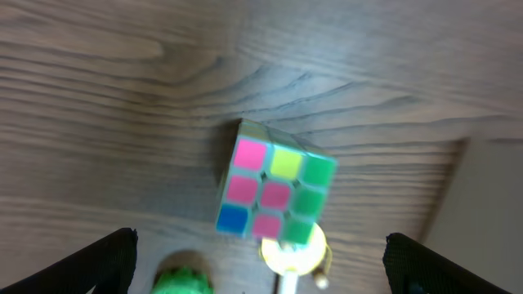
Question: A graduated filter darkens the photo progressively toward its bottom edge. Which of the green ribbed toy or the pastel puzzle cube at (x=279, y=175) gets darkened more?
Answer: the green ribbed toy

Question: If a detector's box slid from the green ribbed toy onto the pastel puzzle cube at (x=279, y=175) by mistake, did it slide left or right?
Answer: right

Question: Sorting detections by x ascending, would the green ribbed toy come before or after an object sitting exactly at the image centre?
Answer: before

